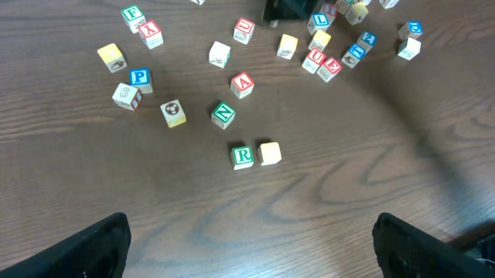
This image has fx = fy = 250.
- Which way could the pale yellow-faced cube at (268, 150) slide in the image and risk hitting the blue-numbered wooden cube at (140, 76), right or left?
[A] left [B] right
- A
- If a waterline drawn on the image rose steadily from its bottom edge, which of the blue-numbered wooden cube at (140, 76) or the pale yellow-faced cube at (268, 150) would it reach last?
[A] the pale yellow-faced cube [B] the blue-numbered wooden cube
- B
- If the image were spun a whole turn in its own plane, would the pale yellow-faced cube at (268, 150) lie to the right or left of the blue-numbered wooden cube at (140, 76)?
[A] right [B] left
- A
